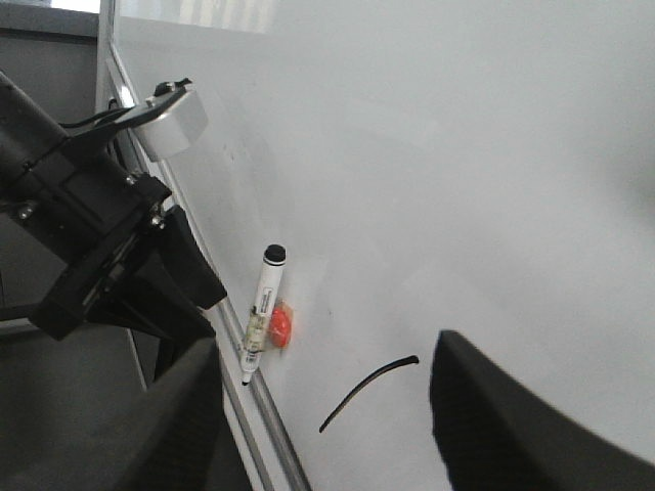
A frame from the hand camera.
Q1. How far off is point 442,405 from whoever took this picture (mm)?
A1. roughly 105 mm

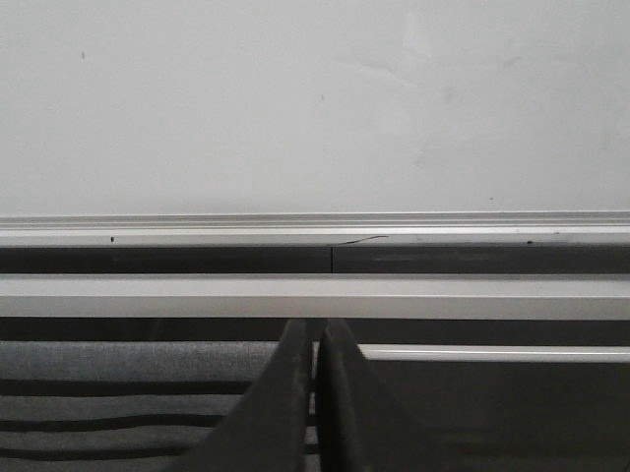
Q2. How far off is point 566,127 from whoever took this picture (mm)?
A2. roughly 221 mm

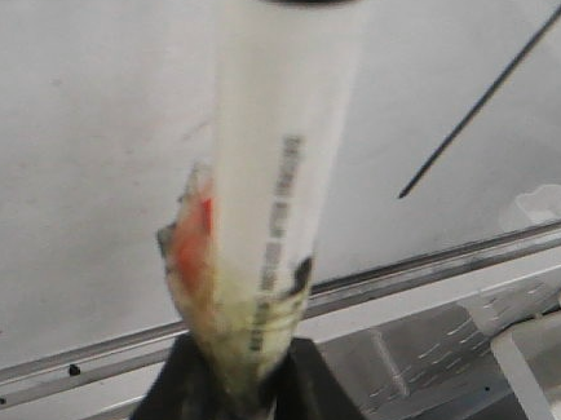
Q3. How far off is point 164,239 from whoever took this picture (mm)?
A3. roughly 110 mm

